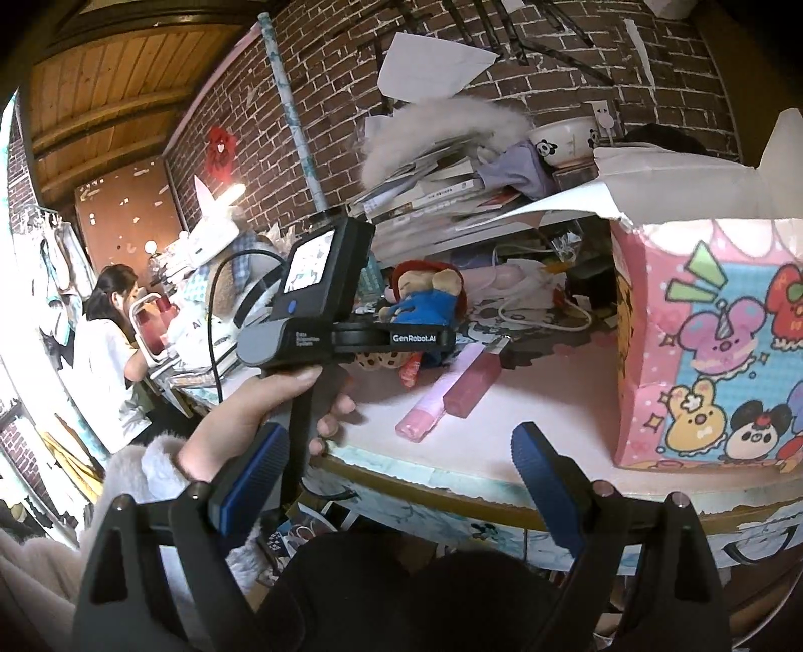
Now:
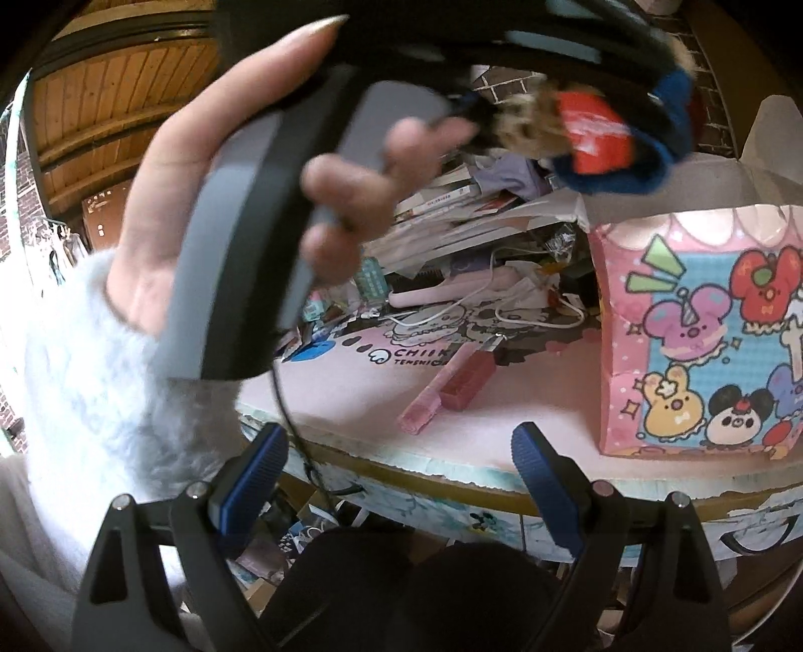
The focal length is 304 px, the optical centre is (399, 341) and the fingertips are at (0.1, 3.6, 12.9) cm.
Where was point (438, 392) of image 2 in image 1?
[442, 397]
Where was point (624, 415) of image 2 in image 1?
[646, 428]
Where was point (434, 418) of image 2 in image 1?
[437, 424]
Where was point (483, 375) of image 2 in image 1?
[488, 379]
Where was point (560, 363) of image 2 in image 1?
[569, 367]
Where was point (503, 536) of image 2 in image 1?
[504, 546]
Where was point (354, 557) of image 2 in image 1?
[346, 564]
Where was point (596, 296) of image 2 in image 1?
[616, 300]
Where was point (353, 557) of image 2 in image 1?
[345, 564]
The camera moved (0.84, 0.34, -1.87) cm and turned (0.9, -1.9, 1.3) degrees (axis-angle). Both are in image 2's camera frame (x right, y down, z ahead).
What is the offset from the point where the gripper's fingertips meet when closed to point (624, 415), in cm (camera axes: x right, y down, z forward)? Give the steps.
Match in image 1: (646, 428)
Lens distortion: too large to triangulate
Depth by eye ≈ 12.0 cm
Right of the camera ≈ 11.3 cm
Down from the camera ≈ 3.7 cm
From the fingertips = (right, down, depth) − fingertips = (11.3, 3.7, 12.0) − (0.1, 3.6, 12.9) = (11.2, 0.1, -0.9) cm
If I closed now, would that point be between the fingertips? no
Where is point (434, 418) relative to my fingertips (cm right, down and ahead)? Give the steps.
Match in image 1: (437, 424)
Lens distortion: small
Corrected for the turn = (437, 424) rotated by (-0.9, 1.9, -1.3) degrees = (449, 429)
Shift in x = 449 − 434 = 15 px
Pixels from centre = 449 − 399 = 50 px
Depth = (focal length × move right − pixels from centre × move ahead) ÷ shift = (304 × 0.84 − 50 × (-1.87)) ÷ 15 = (255.36 − (-93.5)) ÷ 15 = 348.86 ÷ 15 = 23.3 cm
Right of the camera = (x − centre x) × depth ÷ focal length = (434 − 399) × 23.3 ÷ 304 = 2.7 cm
Down from the camera = (y − centre y) × depth ÷ focal length = (418 − 341) × 23.3 ÷ 304 = 5.9 cm
From the fingertips = (right, down, depth) − fingertips = (2.7, 5.9, 23.3) − (0.1, 3.6, 12.9) = (2.6, 2.3, 10.4) cm
If I closed now, would that point be between the fingertips? no
